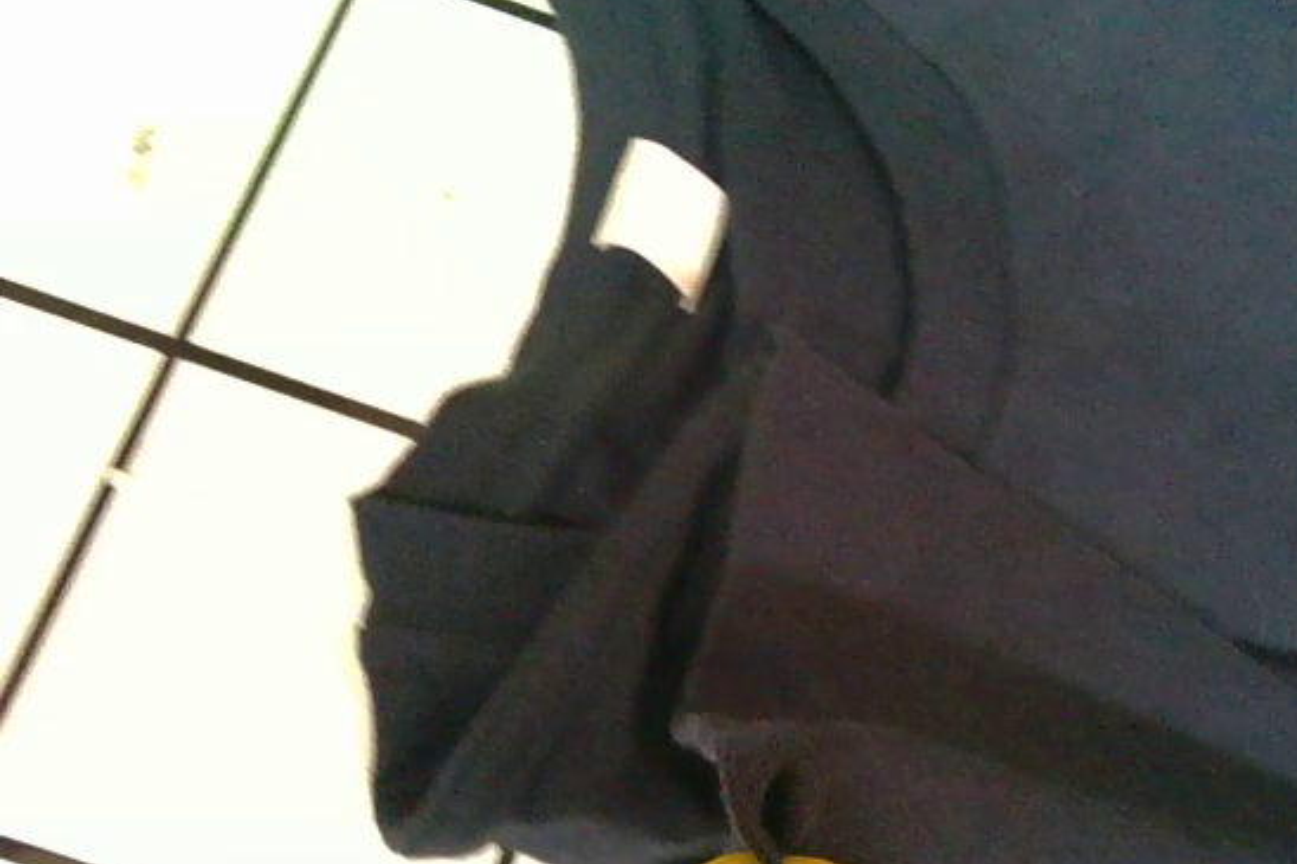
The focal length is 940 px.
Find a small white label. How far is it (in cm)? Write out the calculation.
Pixel: (666, 211)
Edge pixels: (607, 200), (721, 247)
Apparent size = √((721 − 607)² + (247 − 200)²) = 123 px
Physical size ≈ 2.5 cm
Distance from the camera = focal length × physical size ÷ apparent size = 940 × 2.5 ÷ 123 = 19.1 cm
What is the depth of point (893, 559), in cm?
17.9
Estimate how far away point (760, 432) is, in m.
0.180
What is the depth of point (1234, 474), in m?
0.199
